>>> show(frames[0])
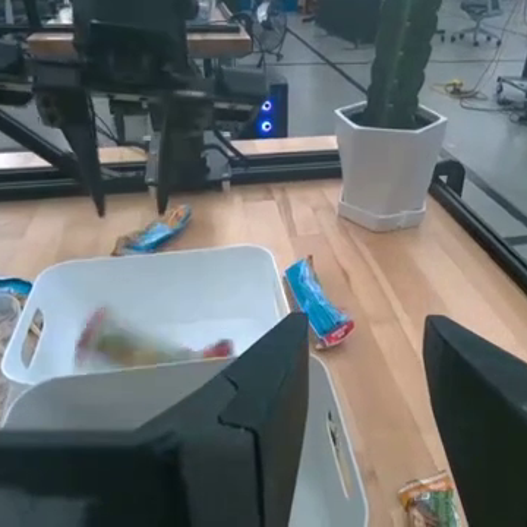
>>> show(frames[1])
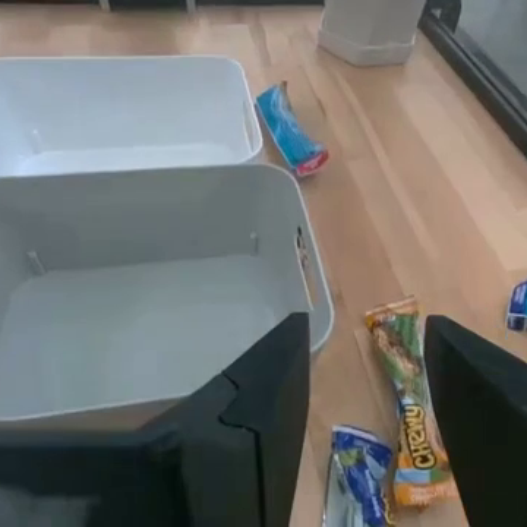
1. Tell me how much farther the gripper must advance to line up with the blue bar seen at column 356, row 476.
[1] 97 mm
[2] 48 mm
[1]
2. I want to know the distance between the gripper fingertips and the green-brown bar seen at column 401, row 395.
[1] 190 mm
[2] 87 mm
[1]
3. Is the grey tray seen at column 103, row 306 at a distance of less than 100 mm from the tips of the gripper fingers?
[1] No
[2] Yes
[1]
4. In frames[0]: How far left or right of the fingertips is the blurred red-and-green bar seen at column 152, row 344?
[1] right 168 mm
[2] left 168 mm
[2]
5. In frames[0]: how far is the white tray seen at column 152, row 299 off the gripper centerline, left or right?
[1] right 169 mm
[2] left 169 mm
[2]
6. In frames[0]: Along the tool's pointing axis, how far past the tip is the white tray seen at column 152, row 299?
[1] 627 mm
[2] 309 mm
[2]
